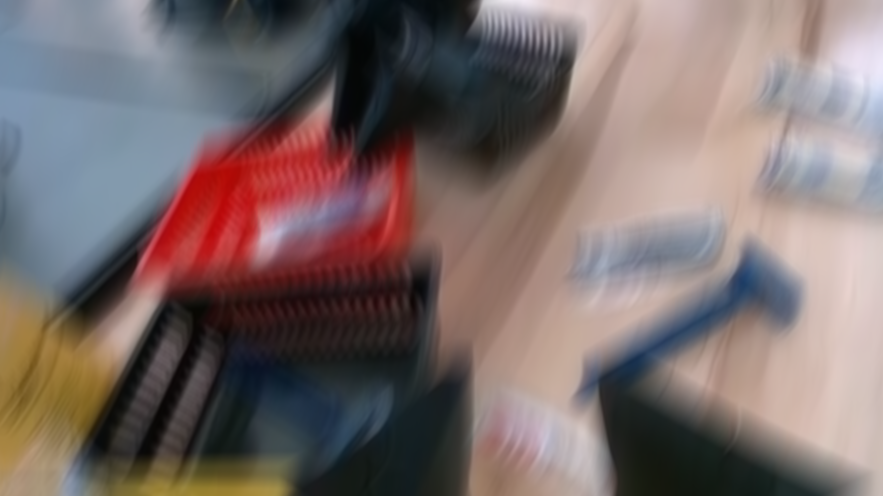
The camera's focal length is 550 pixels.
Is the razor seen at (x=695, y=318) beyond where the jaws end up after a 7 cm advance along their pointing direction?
yes
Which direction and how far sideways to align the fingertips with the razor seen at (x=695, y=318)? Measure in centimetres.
Estimate: 9 cm to the right.
